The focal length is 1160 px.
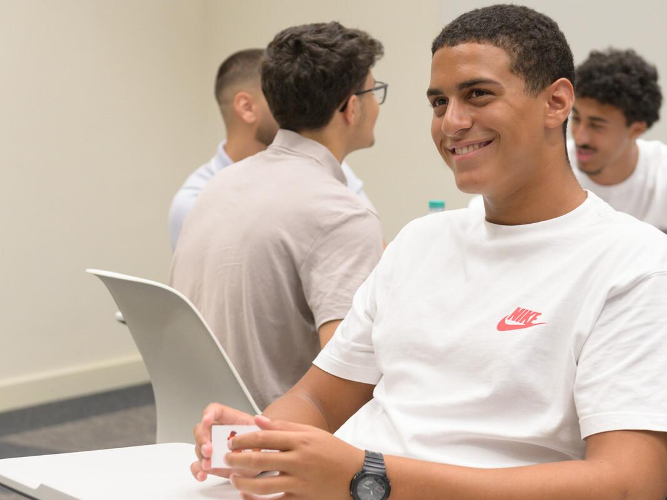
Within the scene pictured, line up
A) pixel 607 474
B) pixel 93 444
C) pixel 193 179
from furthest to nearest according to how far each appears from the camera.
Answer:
pixel 93 444 → pixel 193 179 → pixel 607 474

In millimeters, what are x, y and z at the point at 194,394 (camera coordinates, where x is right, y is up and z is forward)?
(-263, -274, 2196)

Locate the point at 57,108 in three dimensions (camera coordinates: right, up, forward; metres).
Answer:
(-1.28, 0.65, 5.30)

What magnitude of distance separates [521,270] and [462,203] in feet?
12.5

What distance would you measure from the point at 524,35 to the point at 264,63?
38.1 inches

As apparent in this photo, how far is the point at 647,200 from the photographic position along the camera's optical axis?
136 inches

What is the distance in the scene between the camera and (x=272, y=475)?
4.60 ft

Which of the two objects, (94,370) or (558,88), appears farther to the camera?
(94,370)

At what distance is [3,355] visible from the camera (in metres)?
5.19

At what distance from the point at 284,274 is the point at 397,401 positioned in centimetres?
63

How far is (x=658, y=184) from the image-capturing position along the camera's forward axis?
135 inches

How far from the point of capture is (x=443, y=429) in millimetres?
1642

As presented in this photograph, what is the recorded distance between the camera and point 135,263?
5697 millimetres

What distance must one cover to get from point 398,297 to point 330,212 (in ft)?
1.73

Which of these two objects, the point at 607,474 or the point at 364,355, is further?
the point at 364,355

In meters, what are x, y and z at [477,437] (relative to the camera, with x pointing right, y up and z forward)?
(0.20, -0.26, 1.61)

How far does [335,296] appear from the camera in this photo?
2.23 metres

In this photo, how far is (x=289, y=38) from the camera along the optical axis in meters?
2.56

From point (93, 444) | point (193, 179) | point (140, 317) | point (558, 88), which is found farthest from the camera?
point (93, 444)

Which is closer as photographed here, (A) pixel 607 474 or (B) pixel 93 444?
(A) pixel 607 474

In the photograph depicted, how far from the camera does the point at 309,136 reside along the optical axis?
99.8 inches

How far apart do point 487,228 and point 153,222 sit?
164 inches

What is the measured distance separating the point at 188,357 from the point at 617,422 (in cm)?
91
